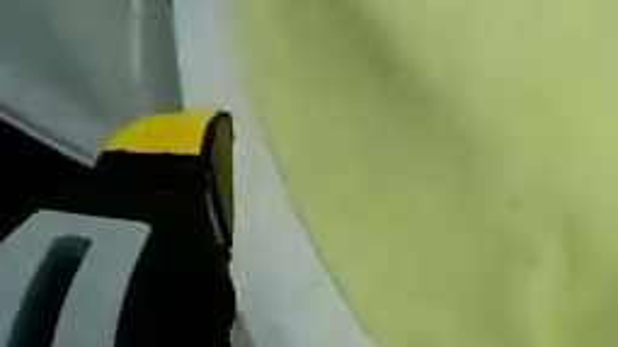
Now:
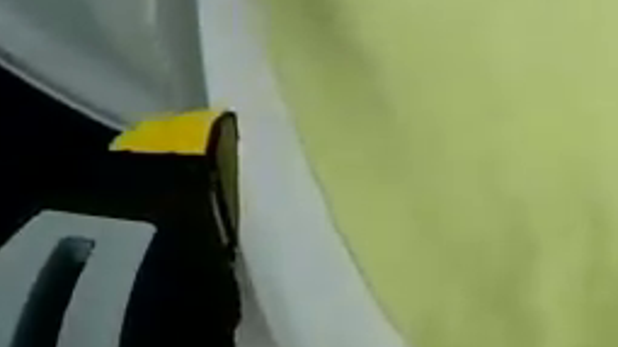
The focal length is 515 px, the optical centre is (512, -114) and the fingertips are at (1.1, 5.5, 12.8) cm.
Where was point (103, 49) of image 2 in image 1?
[85, 91]
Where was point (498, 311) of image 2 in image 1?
[486, 329]
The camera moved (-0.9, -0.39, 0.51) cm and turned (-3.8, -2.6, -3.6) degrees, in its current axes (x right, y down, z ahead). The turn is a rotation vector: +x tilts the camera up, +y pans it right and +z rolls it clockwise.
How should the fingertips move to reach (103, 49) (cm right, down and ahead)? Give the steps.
Same point in image 1: (85, 91)
Lens distortion: too large to triangulate
Depth by eye ≈ 19.0 cm
Right of the camera ≈ -20.8 cm
Down from the camera ≈ 8.3 cm
From the fingertips = (right, down, depth) - fingertips = (-20.8, 8.3, 19.0) - (1.1, 5.5, 12.8) = (-21.9, 2.8, 6.2) cm
If I closed now, would that point be between the fingertips? no
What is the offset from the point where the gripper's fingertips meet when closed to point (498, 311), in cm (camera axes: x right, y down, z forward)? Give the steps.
Same point in image 1: (486, 329)
Lens distortion: too large to triangulate
Depth by eye ≈ 13.7 cm
Right of the camera ≈ -0.5 cm
Down from the camera ≈ 15.1 cm
From the fingertips = (right, down, depth) - fingertips = (-0.5, 15.1, 13.7) - (1.1, 5.5, 12.8) = (-1.6, 9.6, 0.9) cm
If I closed now, would that point be between the fingertips? no
